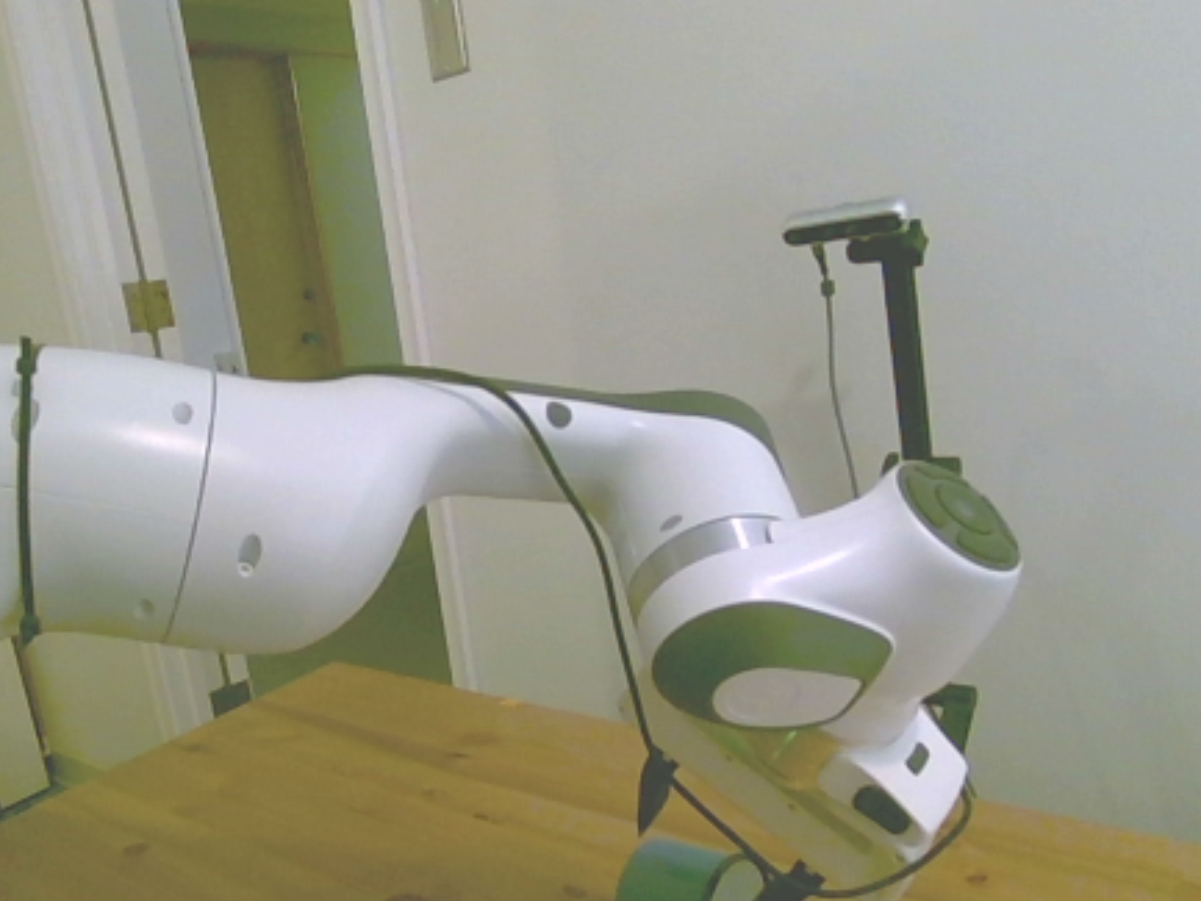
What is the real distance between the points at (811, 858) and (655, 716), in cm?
12.0
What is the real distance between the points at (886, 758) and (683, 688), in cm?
14.7
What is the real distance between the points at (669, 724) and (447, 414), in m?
0.28
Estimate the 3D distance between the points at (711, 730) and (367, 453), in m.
0.33
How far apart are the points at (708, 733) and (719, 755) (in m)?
0.01
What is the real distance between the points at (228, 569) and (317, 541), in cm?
3.2
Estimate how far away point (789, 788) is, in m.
0.63
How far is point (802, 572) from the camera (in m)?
0.48
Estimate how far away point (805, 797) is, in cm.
62.2
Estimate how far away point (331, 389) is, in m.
0.43
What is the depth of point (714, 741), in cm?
64.6
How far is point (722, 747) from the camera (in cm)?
64.4
